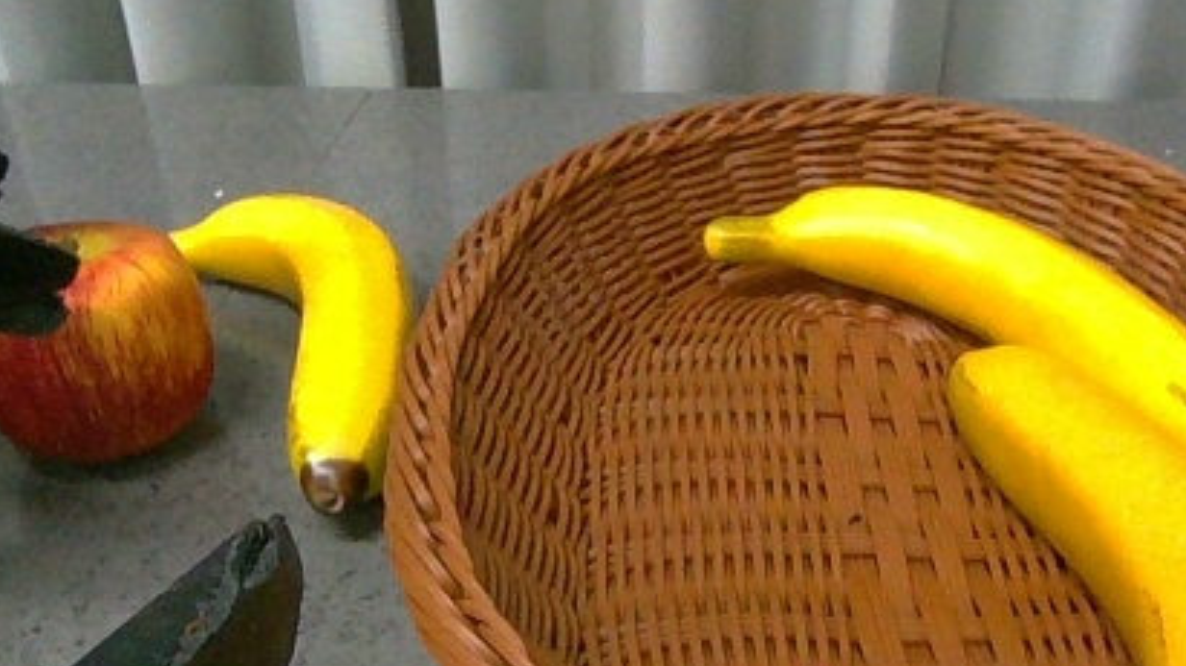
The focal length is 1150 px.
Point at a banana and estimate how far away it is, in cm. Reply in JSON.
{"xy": [304, 249], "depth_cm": 40.5}
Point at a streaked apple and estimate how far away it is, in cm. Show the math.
Pixel: (111, 384)
Opposite edges: (85, 223), (85, 462)
Apparent size = 462 - 223 = 239 px
Real size: about 7.2 cm
Distance from the camera = focal length * real size / apparent size = 1150 * 7.2 / 239 = 34.6 cm
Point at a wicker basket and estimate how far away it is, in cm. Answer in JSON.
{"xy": [714, 575], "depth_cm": 29.9}
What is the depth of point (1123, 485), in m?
0.272
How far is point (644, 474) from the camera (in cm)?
33.4
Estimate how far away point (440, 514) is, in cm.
24.0
